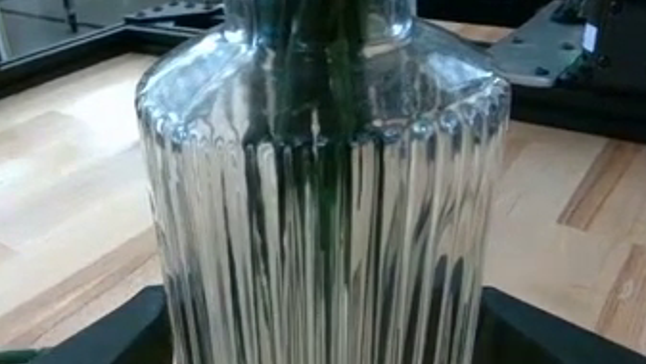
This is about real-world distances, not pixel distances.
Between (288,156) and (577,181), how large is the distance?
0.807 ft

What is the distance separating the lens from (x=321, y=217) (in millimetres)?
75

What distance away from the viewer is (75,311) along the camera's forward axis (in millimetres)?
213

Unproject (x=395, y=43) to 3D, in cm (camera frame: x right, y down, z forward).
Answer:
(0.9, -1.7, 7.8)

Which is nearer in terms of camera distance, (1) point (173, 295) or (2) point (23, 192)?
(1) point (173, 295)

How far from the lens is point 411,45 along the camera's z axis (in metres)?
0.079

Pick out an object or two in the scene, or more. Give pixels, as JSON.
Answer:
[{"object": "ribbed glass vase", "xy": [319, 200]}]

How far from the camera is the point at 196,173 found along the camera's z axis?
76 millimetres

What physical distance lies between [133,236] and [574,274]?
0.171 m

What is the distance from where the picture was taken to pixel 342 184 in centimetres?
7.3

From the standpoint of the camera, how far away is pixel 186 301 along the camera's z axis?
0.087 metres

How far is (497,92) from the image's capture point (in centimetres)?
8.2

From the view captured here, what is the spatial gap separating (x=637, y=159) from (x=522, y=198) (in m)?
0.070

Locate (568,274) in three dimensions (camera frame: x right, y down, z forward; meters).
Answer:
(0.087, 0.033, 0.228)

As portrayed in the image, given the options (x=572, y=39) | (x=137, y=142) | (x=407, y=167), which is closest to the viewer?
(x=407, y=167)

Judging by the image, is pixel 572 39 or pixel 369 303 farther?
pixel 572 39

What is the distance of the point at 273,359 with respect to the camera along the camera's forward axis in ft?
0.275
